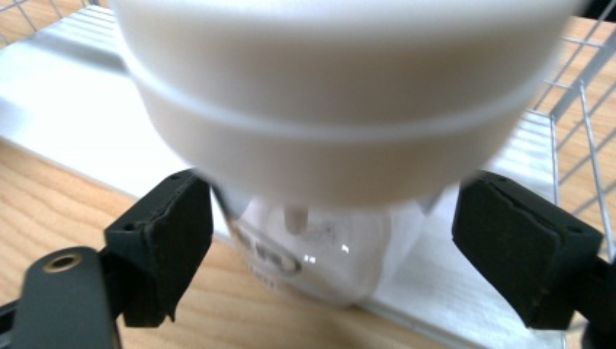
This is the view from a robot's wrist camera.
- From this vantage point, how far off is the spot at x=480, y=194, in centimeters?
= 8.4
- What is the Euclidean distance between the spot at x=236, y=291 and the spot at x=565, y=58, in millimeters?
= 314
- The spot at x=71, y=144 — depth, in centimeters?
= 18.1
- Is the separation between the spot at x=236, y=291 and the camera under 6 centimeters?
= No.
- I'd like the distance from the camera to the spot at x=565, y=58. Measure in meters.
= 0.262
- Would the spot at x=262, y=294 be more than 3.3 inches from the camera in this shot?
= Yes.
